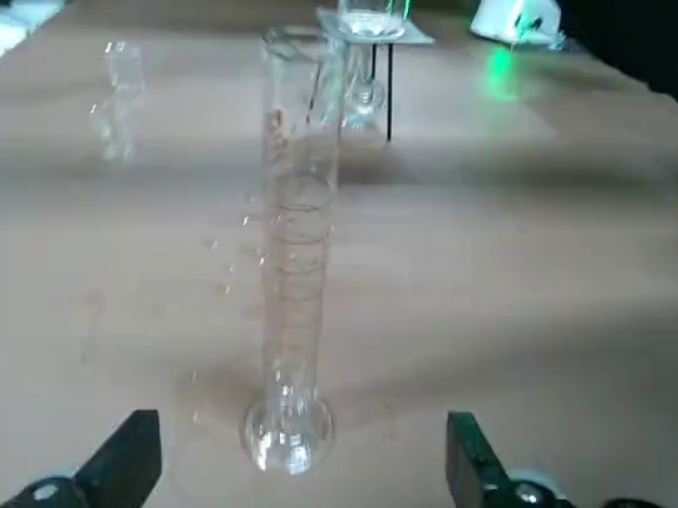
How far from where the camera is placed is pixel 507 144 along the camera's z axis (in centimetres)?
69.1

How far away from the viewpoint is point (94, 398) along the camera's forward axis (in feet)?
1.044

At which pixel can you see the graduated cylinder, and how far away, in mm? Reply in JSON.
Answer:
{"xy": [295, 277], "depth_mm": 266}

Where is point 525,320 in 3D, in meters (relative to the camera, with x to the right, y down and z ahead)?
(0.159, 0.057, 0.417)

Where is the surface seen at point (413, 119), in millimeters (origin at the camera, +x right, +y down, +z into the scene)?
(111, -200, 729)

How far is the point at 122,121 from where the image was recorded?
63.9cm

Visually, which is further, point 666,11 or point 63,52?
point 666,11

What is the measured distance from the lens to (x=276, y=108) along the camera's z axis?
0.681ft

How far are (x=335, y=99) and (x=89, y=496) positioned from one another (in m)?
0.165

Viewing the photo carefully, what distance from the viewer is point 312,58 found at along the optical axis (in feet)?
0.635

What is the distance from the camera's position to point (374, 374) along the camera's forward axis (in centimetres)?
35.7

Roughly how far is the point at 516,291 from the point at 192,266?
293 millimetres

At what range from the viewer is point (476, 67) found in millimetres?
964

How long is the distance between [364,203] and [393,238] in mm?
66

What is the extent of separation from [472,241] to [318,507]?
1.017ft

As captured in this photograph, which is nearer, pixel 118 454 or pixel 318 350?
pixel 118 454

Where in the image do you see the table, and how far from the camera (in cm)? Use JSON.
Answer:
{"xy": [43, 277], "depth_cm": 40.0}

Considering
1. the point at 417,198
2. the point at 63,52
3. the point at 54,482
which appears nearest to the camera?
the point at 54,482

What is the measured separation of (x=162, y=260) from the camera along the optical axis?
433mm
